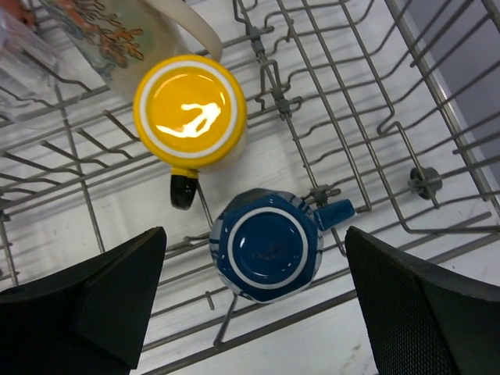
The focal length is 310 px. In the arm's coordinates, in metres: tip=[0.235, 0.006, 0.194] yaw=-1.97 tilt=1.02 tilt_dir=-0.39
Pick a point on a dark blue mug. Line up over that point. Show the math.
Dark blue mug: pixel (269, 254)
Going straight down, the gripper lands at: (255, 230)
Offset right in the picture ≈ 0.008 m
Offset up in the picture ≈ -0.014 m
Picture right, in the arm's axes = (cos(yaw), sin(yaw)) = (cos(-1.97), sin(-1.97)) = (-0.389, -0.921)
Picture up, in the arm's axes = (-sin(yaw), cos(yaw)) = (0.921, -0.389)
Move = offset right * picture right + offset up * picture up = 0.008 * (-0.389, -0.921) + (-0.014) * (0.921, -0.389) = (-0.016, -0.002) m
Goal = tip + move = (0.235, 0.006) + (-0.016, -0.002) = (0.219, 0.004) m
Length of the move = sqrt((-0.016)^2 + (-0.002)^2) = 0.016 m
Already lined up (within 0.02 m)? 0.016 < 0.02, so yes
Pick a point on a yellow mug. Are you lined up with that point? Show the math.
Yellow mug: pixel (190, 105)
Going straight down, the gripper lands at: (255, 230)
Offset right in the picture ≈ -0.047 m
Offset up in the picture ≈ 0.088 m
Picture right, in the arm's axes = (cos(yaw), sin(yaw)) = (cos(-1.97), sin(-1.97)) = (-0.389, -0.921)
Picture up, in the arm's axes = (-sin(yaw), cos(yaw)) = (0.921, -0.389)
Move = offset right * picture right + offset up * picture up = -0.047 * (-0.389, -0.921) + 0.088 * (0.921, -0.389) = (0.099, 0.009) m
Goal = tip + move = (0.235, 0.006) + (0.099, 0.009) = (0.334, 0.015) m
Length of the move = sqrt(0.099^2 + 0.009^2) = 0.099 m
Lined up (within 0.02 m)? 0.099 >= 0.02, so no
